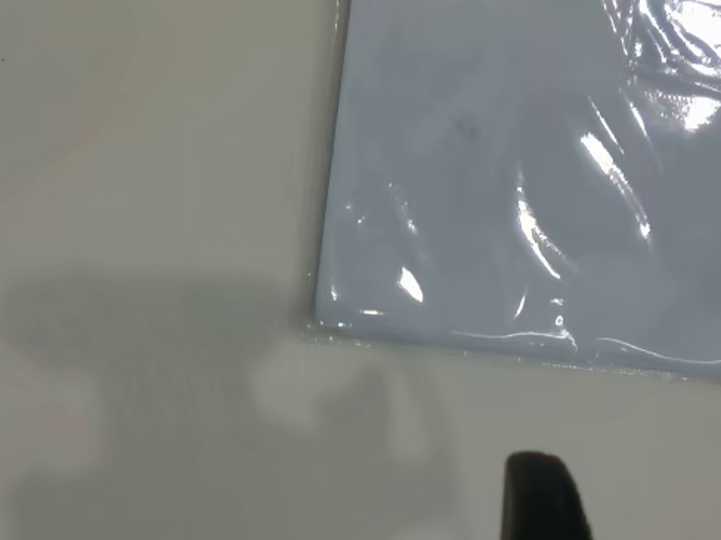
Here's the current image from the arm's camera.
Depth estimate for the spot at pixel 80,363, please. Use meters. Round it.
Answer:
About 0.33 meters from the camera.
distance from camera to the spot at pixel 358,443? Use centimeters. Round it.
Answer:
About 34 centimeters from the camera.
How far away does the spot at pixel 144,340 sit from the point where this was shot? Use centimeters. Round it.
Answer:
It's 33 centimeters away.
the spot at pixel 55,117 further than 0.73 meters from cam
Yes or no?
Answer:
No.
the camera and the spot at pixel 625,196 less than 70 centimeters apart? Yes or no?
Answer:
Yes.
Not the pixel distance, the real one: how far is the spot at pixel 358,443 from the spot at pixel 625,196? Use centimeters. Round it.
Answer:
Looks like 15 centimeters.
